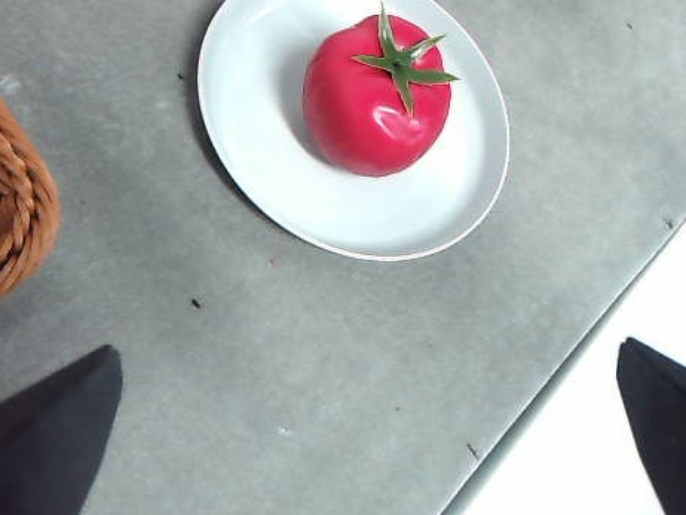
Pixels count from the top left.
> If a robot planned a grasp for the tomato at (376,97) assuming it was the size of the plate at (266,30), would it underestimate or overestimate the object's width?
overestimate
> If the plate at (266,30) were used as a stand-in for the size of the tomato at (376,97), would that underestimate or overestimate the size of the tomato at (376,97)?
overestimate
